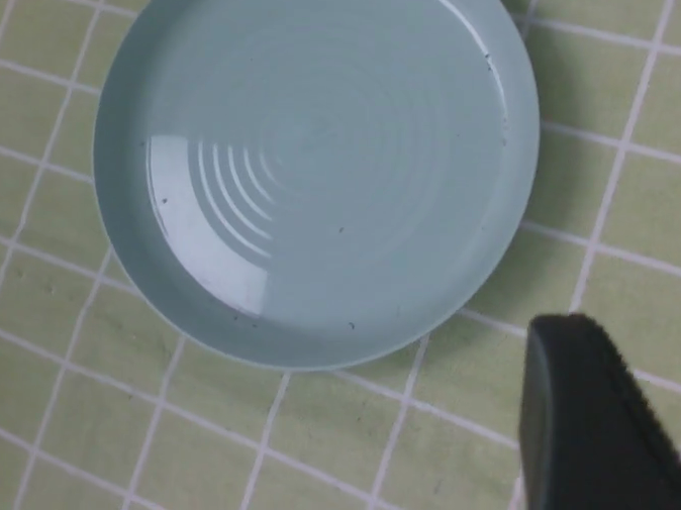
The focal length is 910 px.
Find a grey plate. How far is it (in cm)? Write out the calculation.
Location: (315, 129)
Endpoints: (95, 142), (538, 142)
Size in the image = 538 - 95 = 443 px
Real size ≈ 18.5 cm
Depth = focal length × real size / size in the image = 910 × 18.5 / 443 = 38.0 cm
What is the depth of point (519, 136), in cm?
34.6
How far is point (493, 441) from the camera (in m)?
0.338
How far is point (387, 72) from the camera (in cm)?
37.4
